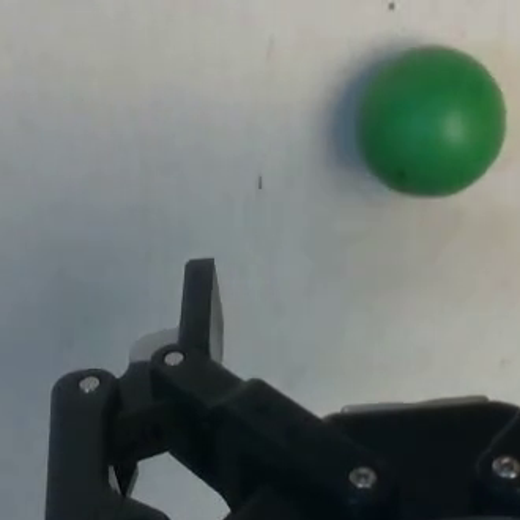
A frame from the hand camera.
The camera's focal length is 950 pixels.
The breadth of the small green ball is about 1.7 in.
